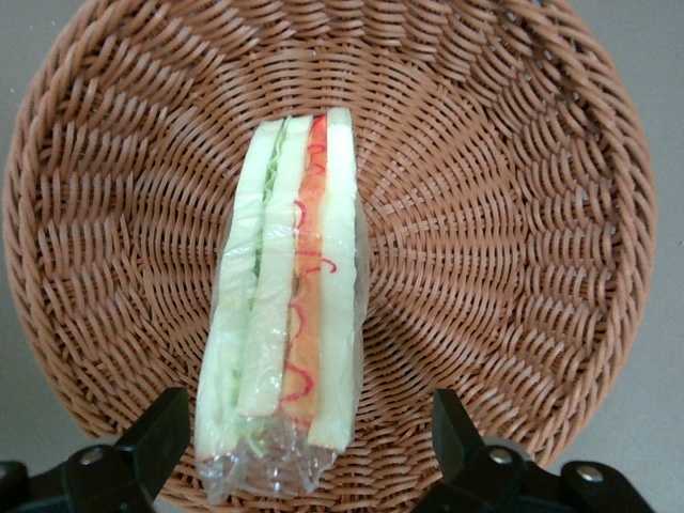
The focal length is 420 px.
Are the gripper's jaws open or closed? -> They are open.
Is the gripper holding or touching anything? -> No, the gripper doesn't appear to be holding anything.
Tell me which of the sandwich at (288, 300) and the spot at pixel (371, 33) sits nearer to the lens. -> sandwich at (288, 300)
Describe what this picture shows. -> A wrapped sandwich lies in a round woven basket on a grey surface, with two black gripper fingers at the bottom of the view.
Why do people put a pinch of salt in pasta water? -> Salt seasons the pasta as it cooks, so it tastes better.
